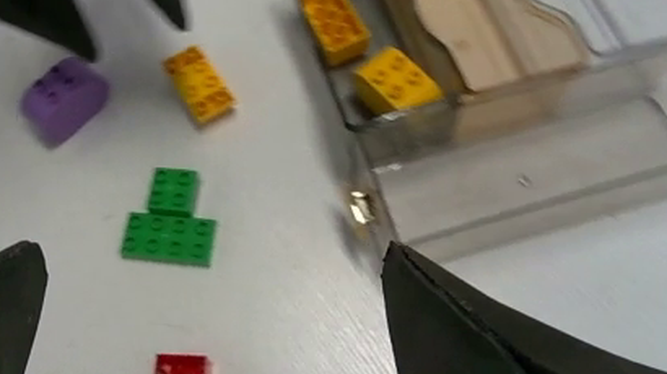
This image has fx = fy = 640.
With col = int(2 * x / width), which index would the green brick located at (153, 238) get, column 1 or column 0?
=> Column 0.
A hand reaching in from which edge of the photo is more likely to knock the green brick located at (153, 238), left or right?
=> Left.
